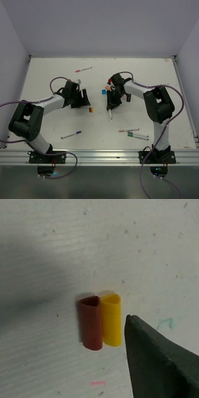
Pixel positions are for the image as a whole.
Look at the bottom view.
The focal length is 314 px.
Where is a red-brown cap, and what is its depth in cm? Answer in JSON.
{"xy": [90, 324], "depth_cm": 17.5}
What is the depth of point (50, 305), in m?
0.170
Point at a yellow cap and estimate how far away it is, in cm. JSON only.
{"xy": [112, 318], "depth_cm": 18.0}
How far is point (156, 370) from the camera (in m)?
0.103
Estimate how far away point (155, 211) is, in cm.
18.2
